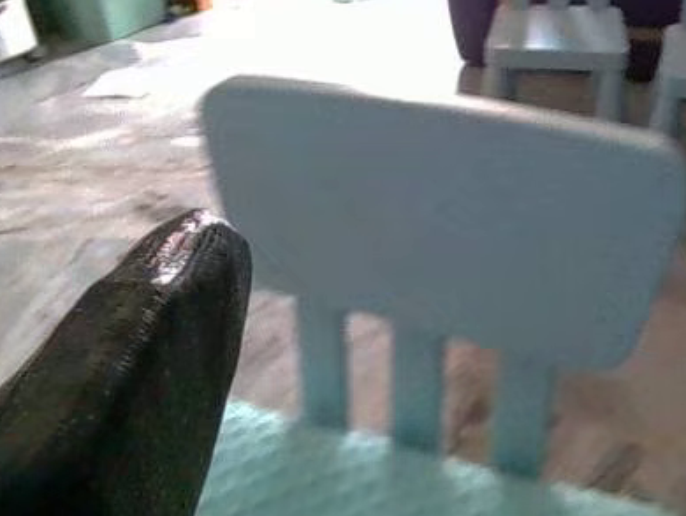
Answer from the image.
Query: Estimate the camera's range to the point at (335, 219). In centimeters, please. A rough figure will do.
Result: Approximately 54 centimeters
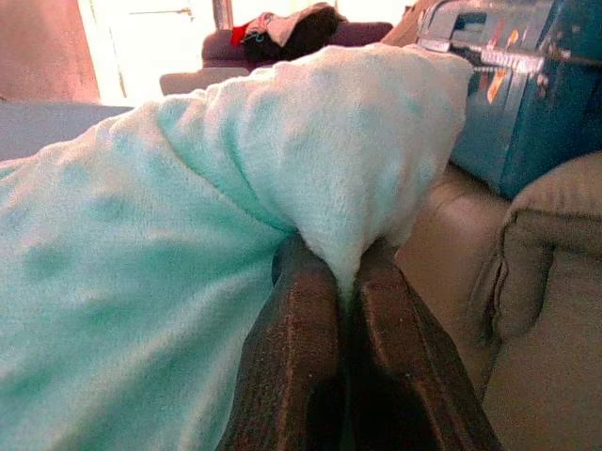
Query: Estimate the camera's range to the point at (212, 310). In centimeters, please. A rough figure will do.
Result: Approximately 9 centimeters
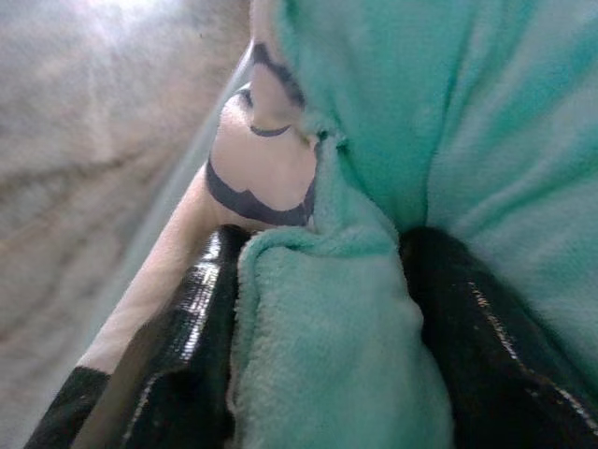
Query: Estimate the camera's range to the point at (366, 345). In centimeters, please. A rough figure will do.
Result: Approximately 6 centimeters
